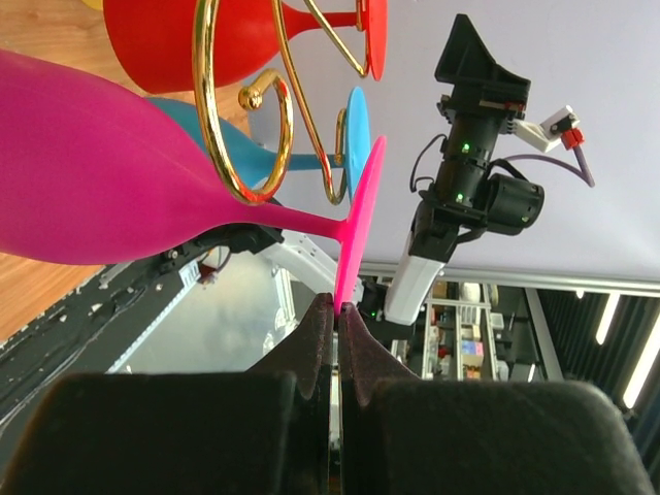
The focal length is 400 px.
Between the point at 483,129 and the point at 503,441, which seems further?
the point at 483,129

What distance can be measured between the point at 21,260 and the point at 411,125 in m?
0.670

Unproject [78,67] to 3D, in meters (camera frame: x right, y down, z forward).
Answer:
(-0.280, -0.199, 0.432)

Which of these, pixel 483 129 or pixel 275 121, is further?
pixel 275 121

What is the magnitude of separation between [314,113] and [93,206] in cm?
74.7

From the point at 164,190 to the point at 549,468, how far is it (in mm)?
144

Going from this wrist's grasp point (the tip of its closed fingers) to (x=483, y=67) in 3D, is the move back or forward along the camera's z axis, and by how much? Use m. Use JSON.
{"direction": "forward", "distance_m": 0.287}

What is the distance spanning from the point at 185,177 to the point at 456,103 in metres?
0.403

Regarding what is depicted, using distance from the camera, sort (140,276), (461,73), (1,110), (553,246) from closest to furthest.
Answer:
(1,110), (461,73), (140,276), (553,246)

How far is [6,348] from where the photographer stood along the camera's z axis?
1.227ft

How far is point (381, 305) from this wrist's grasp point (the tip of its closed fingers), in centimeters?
57.8

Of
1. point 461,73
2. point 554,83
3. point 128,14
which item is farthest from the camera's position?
point 554,83

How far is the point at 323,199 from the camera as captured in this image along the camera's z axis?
94.2cm

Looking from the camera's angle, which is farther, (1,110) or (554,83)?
(554,83)

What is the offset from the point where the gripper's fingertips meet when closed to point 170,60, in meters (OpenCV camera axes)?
(-0.107, -0.142, 0.110)

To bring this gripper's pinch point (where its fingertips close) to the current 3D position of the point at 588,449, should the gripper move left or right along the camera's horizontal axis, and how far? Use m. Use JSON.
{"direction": "right", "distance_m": 0.020}

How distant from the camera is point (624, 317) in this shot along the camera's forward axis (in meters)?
3.223

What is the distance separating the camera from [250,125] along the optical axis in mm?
886

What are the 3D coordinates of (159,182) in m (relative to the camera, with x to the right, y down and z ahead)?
(-0.063, -0.025, 0.143)

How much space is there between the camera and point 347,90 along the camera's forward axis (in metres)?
0.798

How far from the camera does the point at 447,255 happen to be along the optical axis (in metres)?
0.544

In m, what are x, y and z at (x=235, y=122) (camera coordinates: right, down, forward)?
(-0.193, -0.247, 0.768)

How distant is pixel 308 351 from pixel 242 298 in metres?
0.781

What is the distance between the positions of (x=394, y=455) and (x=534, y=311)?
505.6 cm

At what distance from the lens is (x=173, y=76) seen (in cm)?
27.0

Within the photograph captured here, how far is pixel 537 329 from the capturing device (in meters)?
4.416

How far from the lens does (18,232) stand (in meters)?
0.139
